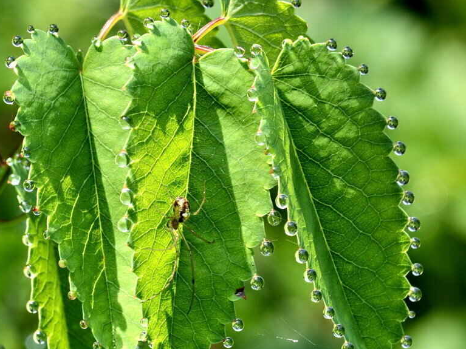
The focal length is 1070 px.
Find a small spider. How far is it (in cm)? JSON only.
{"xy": [178, 236], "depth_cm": 12.0}
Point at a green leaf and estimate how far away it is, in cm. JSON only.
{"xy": [192, 170], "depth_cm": 12.2}
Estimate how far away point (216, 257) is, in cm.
12.1
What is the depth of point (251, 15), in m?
0.133
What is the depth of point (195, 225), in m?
0.121
